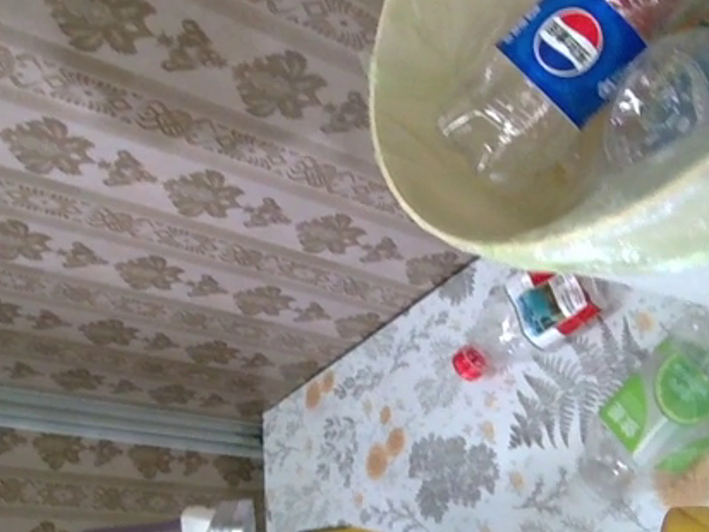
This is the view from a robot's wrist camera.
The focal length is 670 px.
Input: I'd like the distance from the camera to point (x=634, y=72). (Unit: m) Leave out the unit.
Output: 0.257
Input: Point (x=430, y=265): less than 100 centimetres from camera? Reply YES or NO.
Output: YES
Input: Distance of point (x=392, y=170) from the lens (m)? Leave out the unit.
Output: 0.337
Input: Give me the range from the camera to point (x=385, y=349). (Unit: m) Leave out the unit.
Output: 0.815
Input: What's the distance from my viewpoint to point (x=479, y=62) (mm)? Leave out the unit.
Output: 316
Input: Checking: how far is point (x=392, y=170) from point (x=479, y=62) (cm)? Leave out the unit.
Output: 6.4
